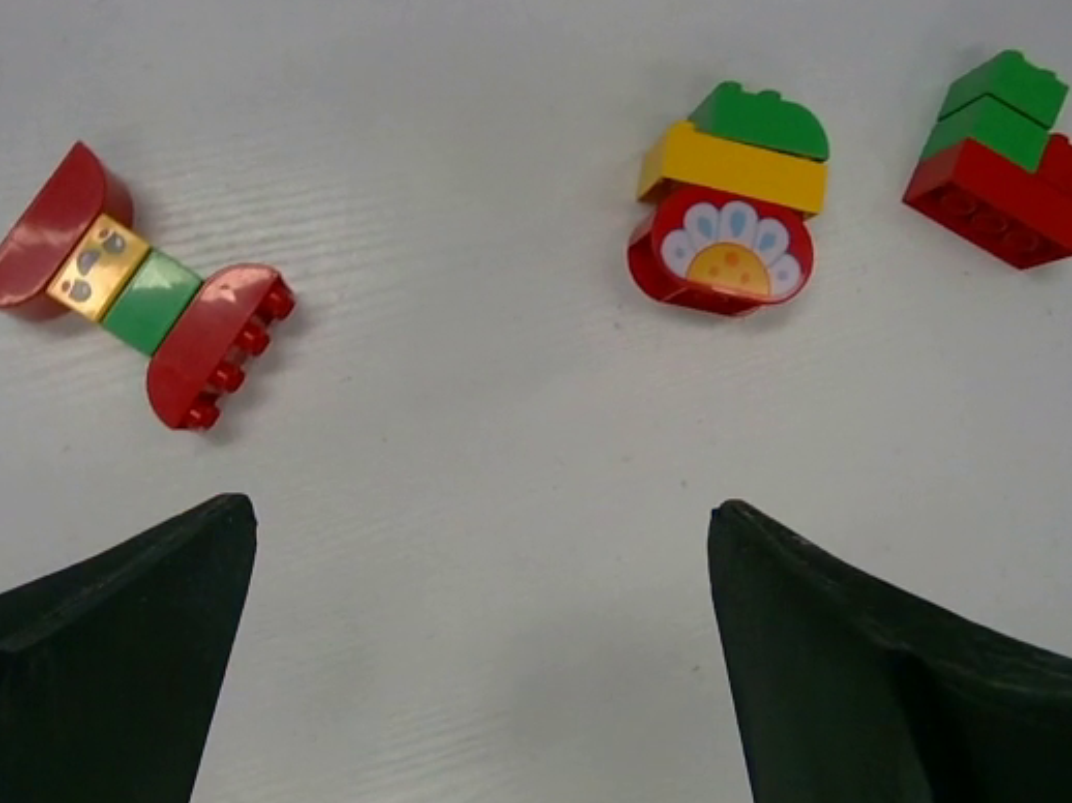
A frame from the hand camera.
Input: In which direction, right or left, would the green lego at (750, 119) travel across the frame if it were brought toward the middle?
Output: Left.
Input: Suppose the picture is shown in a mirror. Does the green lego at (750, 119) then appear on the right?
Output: No.
